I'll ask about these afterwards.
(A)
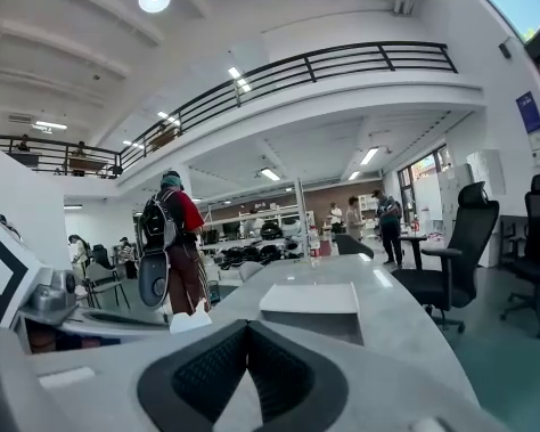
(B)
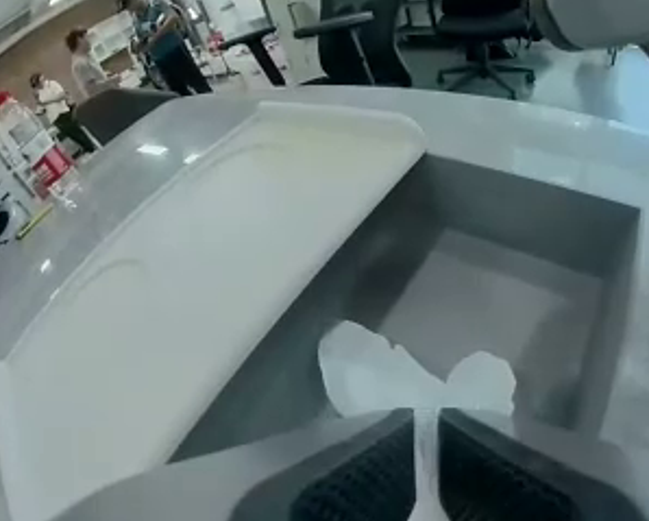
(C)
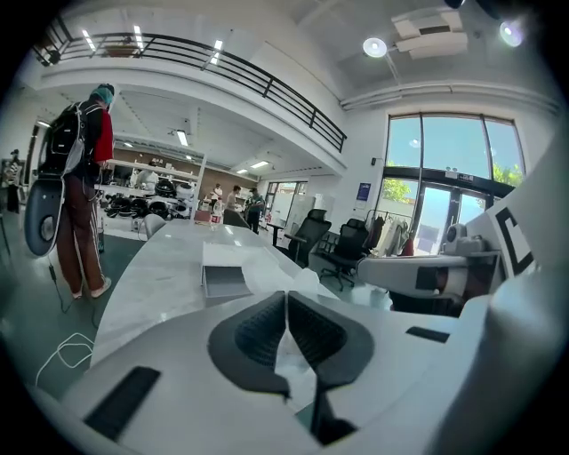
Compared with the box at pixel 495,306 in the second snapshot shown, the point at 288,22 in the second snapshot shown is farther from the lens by 296 centimetres.
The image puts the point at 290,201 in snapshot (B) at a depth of 16 centimetres.
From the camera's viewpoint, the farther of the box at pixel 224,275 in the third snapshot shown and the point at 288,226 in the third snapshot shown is the point at 288,226 in the third snapshot shown.
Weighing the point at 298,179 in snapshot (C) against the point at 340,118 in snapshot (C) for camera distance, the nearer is the point at 340,118 in snapshot (C).
